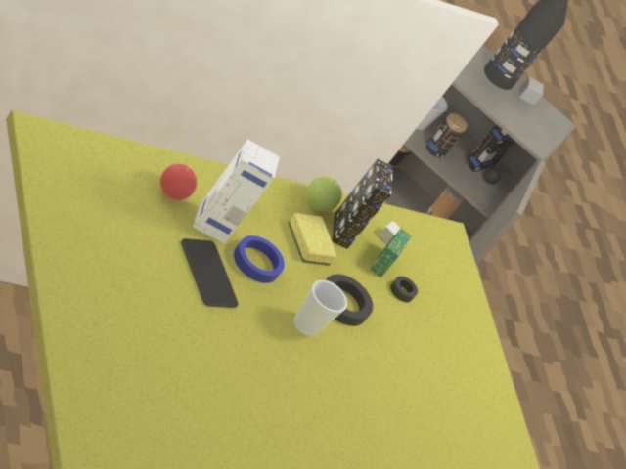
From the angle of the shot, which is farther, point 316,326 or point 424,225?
point 424,225

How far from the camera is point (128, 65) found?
453.8 centimetres

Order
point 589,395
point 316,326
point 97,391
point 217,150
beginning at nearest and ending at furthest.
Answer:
point 97,391 < point 316,326 < point 217,150 < point 589,395

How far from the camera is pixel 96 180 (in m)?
4.07

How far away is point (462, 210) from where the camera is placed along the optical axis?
566.4cm

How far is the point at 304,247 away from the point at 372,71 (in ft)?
2.06

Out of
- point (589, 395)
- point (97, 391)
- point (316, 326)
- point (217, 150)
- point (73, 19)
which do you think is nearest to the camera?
point (97, 391)

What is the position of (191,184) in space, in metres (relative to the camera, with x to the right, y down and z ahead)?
(-0.235, -0.097, 4.111)

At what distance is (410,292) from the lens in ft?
14.13

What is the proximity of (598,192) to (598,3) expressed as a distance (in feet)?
3.44

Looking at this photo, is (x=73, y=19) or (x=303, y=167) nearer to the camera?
(x=73, y=19)

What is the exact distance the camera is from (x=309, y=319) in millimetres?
4052

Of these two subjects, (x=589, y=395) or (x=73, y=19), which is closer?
(x=73, y=19)

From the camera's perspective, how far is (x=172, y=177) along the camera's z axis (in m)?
4.10

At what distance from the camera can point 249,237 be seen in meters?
4.15

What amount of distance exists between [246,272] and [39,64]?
729 mm

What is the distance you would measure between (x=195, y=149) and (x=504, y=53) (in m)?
0.94

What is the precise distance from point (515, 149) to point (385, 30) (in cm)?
100.3

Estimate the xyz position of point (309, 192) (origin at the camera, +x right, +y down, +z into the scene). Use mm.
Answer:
(-7, -84, 4329)

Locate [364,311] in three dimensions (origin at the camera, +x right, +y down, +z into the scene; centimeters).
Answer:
(10.1, 15.1, 418.4)

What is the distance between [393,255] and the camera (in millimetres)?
4281

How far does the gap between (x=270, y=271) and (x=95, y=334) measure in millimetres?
459

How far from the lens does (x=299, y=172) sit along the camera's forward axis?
490.0 centimetres
